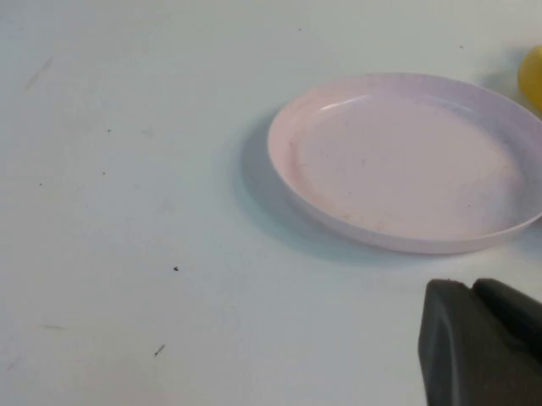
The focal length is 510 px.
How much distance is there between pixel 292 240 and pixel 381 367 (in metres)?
0.09

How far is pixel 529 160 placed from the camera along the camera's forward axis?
33.9 centimetres

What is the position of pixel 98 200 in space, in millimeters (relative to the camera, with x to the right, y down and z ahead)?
(-106, -9, 323)

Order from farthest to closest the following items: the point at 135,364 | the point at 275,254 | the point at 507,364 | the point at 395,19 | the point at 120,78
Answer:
the point at 395,19 > the point at 120,78 > the point at 275,254 > the point at 135,364 > the point at 507,364

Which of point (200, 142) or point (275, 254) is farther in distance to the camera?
point (200, 142)

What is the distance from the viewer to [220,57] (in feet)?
1.54

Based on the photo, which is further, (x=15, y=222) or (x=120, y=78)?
(x=120, y=78)

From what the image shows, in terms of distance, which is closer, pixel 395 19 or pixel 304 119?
pixel 304 119

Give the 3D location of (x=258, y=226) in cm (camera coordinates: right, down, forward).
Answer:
(-0.6, 0.7, 30.4)

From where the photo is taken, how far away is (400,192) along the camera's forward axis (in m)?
0.32

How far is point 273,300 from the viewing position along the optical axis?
26.3 cm

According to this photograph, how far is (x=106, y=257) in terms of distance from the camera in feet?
0.94

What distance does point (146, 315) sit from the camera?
257 millimetres

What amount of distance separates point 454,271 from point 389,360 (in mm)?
69

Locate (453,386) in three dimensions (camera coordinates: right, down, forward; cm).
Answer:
(2.6, 2.5, 7.4)

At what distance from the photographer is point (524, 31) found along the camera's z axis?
0.51 metres

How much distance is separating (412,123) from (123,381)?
26.6 centimetres

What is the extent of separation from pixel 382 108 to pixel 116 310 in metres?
0.25

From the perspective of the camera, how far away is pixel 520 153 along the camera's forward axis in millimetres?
345

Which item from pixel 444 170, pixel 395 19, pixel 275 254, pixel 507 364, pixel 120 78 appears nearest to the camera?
pixel 507 364

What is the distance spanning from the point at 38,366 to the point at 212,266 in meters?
0.10

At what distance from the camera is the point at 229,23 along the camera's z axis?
53.1cm
